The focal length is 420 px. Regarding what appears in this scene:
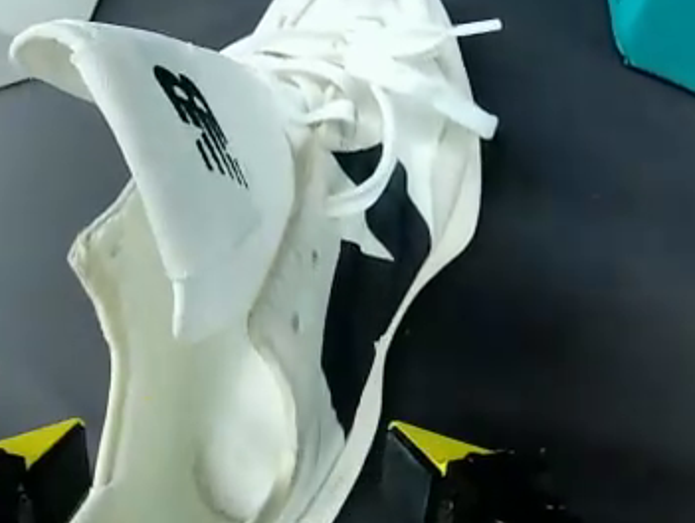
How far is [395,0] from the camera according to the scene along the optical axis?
144 millimetres

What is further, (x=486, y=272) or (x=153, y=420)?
(x=486, y=272)

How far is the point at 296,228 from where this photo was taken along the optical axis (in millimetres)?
99

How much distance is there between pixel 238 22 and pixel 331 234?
201 mm

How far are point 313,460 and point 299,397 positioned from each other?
0.030m

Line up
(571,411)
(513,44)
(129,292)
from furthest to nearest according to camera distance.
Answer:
(513,44), (571,411), (129,292)

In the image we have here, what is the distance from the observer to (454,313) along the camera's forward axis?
0.597ft

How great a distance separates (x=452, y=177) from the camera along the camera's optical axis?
15.5 cm

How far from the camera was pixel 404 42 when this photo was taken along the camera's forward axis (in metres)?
0.124

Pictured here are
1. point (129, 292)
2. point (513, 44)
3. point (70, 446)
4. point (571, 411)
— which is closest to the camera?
point (70, 446)

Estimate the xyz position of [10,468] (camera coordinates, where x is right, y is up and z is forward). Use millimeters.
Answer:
(-63, -42, 55)

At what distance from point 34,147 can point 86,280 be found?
0.292m

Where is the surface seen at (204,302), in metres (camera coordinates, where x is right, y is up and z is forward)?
(-0.025, -0.007, 0.071)

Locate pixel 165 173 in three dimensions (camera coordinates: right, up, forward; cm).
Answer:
(-2.6, 1.3, 5.6)

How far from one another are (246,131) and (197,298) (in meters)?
0.037

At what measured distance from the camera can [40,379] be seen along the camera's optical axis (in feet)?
0.818

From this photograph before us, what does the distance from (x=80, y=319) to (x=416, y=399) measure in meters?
0.223

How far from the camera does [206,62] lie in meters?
0.076

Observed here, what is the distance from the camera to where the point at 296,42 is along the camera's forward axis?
130 millimetres

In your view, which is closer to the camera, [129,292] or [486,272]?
[129,292]

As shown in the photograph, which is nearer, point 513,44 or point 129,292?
point 129,292

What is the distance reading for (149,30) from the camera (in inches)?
10.12
